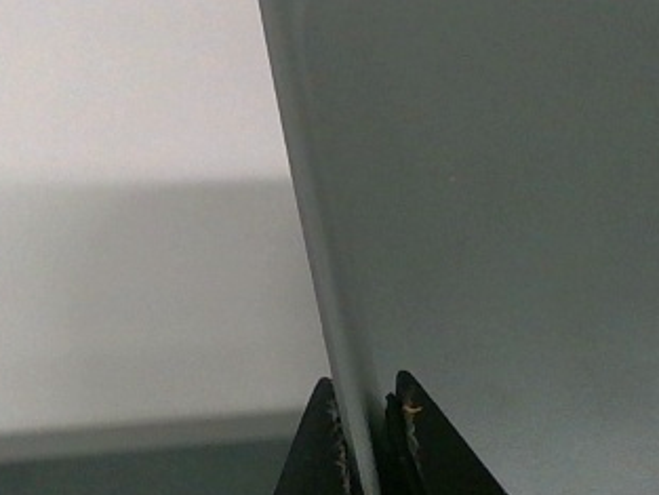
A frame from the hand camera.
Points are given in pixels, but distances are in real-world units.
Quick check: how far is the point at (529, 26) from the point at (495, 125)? 25 millimetres
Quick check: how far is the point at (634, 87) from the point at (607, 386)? 59 millimetres
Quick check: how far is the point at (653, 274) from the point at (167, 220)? 140 millimetres
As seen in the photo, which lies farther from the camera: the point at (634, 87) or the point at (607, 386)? the point at (634, 87)
